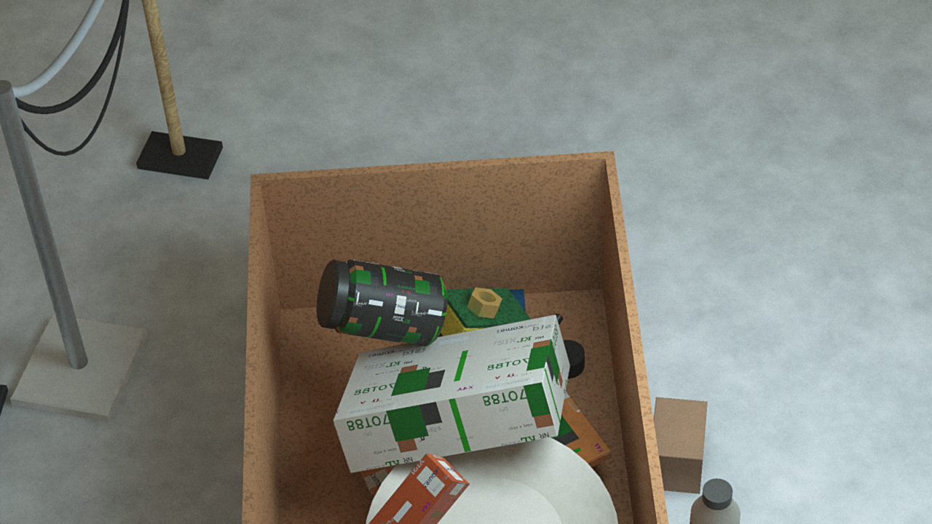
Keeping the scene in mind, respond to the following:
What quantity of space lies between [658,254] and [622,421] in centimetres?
28.2

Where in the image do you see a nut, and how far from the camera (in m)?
(484, 303), 2.205 m

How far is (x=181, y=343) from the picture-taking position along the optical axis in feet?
7.689

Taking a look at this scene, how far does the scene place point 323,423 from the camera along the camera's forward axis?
2.254 meters

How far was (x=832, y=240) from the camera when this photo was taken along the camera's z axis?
7.921ft

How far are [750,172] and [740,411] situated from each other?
0.376 meters

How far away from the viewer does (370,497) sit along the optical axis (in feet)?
7.163

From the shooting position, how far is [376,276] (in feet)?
6.886

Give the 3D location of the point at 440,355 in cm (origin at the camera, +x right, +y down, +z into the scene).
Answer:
(-2.6, 9.8, 212.1)

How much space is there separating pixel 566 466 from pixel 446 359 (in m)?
0.168

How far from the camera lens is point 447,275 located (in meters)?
2.340

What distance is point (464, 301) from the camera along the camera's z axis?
7.310 ft

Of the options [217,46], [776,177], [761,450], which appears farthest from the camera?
[217,46]

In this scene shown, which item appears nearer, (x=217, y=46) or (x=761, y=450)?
(x=761, y=450)

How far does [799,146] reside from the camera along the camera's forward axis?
2522 millimetres

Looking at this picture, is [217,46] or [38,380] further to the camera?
[217,46]

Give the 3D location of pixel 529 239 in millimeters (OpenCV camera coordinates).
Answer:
(73, -25, 2302)

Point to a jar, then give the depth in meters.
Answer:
(381, 302), 2.091 meters

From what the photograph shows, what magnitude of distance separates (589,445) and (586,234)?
0.271 meters
